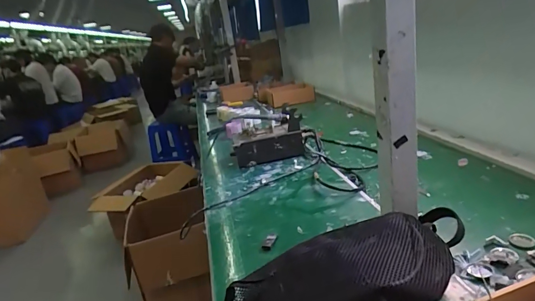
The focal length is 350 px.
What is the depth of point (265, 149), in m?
0.917
